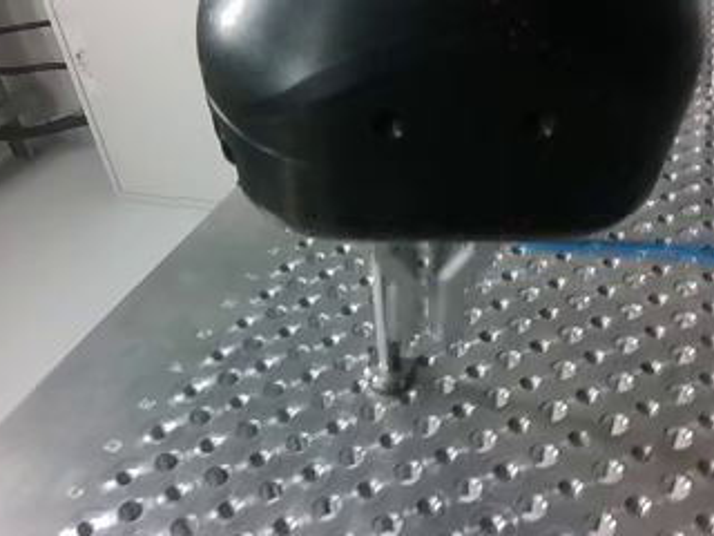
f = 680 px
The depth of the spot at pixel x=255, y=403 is 0.251 m.
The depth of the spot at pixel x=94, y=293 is 1.476 m.
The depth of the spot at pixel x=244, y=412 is 0.248 m.
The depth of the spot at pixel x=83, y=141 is 2.076 m.
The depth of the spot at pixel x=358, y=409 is 0.244 m.
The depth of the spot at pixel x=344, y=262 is 0.316 m.
